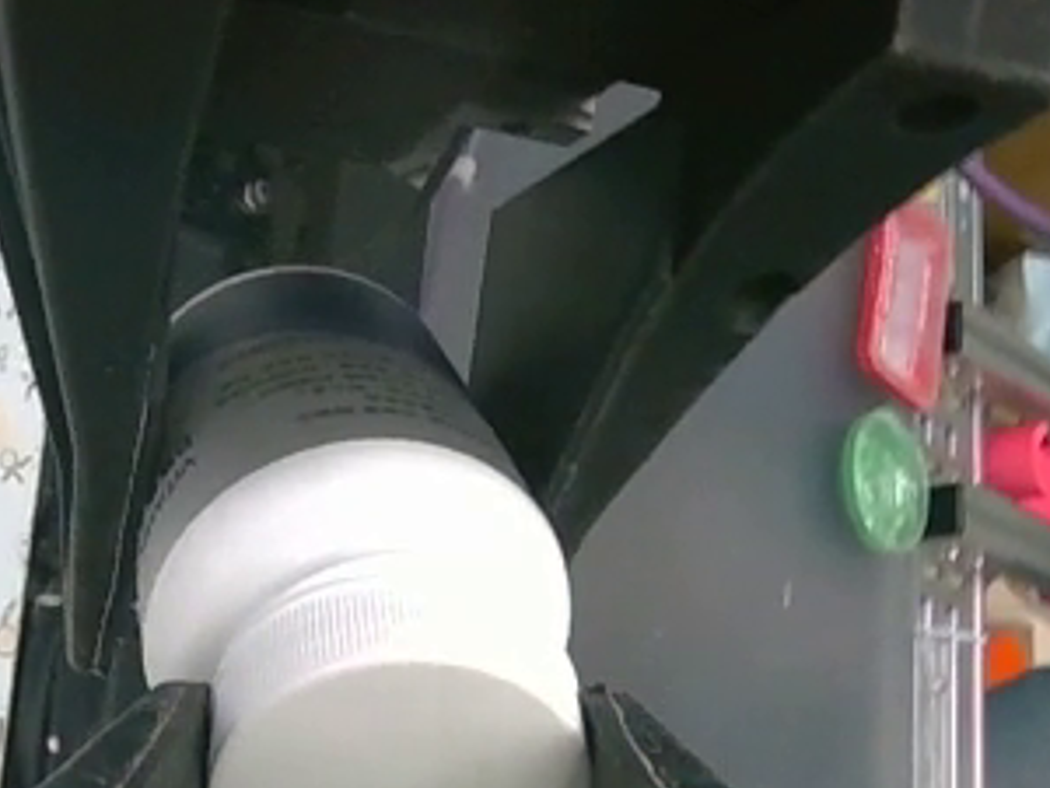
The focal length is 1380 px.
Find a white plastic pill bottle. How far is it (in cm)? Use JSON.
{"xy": [355, 572], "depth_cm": 13.9}
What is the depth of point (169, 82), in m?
0.127
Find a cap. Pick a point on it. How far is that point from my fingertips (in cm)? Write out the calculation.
Where the fingertips would meet: at (397, 718), depth ≈ 14.9 cm
Cap: at (404, 775), depth ≈ 13.6 cm
Ahead = object depth - fingertip depth = 13.6 - 14.9 = -1.3 cm
Right of the fingertips ≈ 0.1 cm
Down from the fingertips ≈ 0.4 cm
Total distance = √(ahead² + right² + down²) = √((-1.3)² + 0.1² + 0.4²) = 1.4 cm
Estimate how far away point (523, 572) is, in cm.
15.0
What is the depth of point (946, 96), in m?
0.130
